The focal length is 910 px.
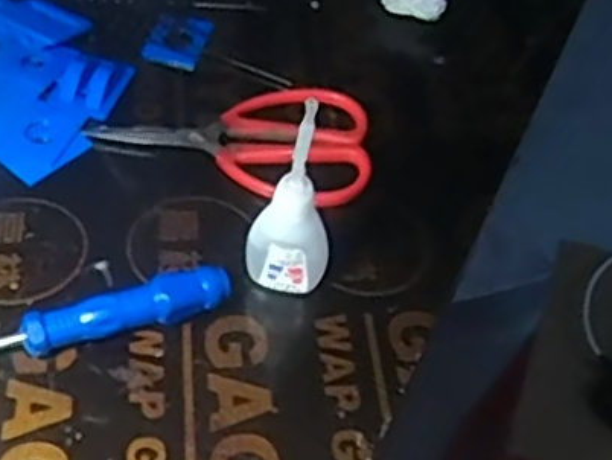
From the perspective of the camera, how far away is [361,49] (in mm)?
547

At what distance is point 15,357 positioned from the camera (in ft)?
1.255

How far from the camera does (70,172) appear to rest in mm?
458

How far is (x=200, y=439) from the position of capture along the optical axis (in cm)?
36.8

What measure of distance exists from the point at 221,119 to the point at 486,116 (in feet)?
0.494

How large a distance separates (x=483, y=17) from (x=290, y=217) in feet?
0.809

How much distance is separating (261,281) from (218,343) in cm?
3.7

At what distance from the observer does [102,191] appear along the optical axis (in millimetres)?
452

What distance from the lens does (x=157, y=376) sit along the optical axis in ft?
1.265

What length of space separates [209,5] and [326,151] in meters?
0.132

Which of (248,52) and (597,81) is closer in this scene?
(248,52)

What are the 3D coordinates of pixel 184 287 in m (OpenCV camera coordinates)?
(-0.053, 0.025, 0.395)

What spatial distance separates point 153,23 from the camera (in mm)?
532

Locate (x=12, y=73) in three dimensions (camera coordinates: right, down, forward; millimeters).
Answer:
(-158, -84, 488)

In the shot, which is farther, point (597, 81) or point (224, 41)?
point (597, 81)

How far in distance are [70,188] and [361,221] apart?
0.145 metres

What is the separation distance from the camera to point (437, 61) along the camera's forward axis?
54.2 centimetres

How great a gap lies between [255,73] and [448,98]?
0.111 meters

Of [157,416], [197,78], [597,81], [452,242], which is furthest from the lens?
[597,81]

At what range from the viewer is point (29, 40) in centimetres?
50.0

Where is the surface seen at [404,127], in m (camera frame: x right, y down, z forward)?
(0.053, -0.056, 0.501)

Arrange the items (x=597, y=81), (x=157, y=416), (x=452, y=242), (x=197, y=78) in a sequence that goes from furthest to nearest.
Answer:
(x=597, y=81)
(x=197, y=78)
(x=452, y=242)
(x=157, y=416)

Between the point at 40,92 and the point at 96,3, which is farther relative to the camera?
the point at 96,3
